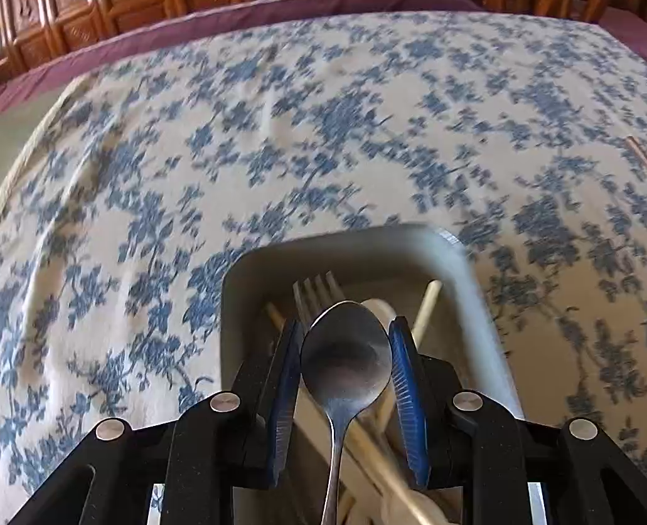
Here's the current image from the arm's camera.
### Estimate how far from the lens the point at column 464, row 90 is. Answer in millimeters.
Around 363 millimeters.

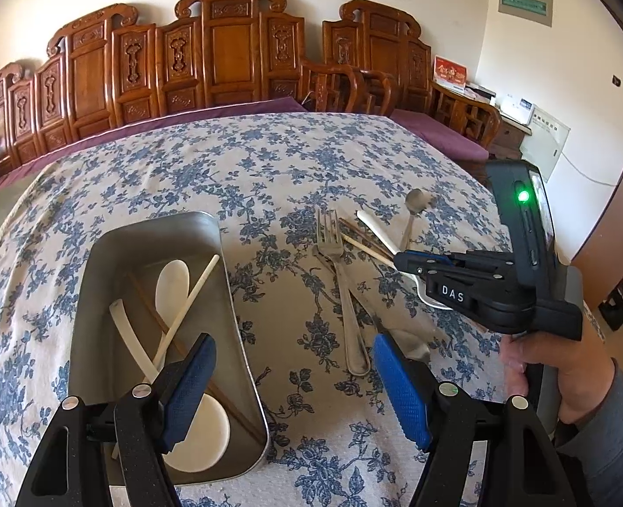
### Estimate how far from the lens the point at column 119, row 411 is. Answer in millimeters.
Around 55 millimeters.

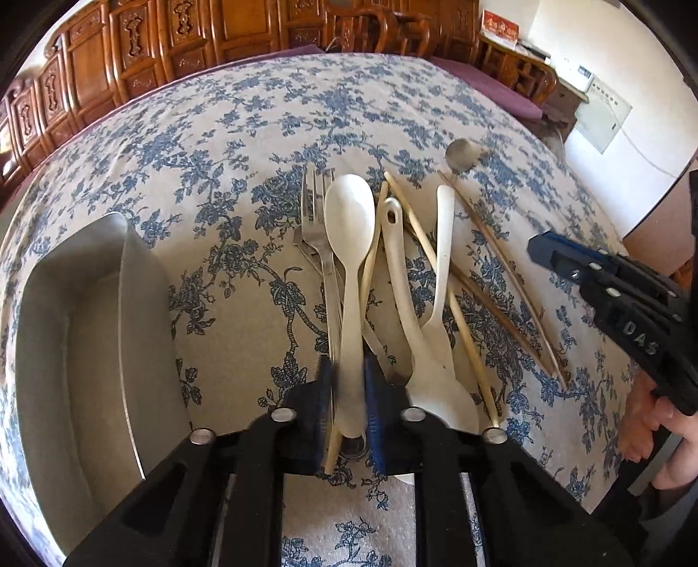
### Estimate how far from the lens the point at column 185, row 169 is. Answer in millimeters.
Around 199 millimeters.

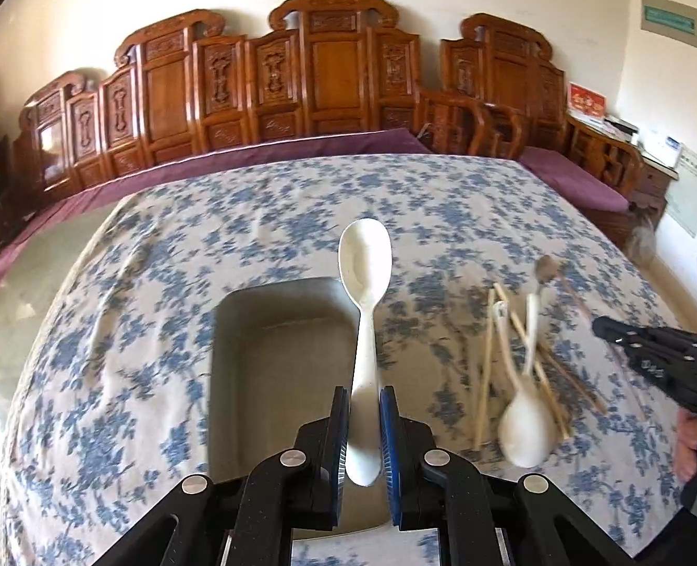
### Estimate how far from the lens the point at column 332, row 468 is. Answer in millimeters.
Around 75 millimeters.

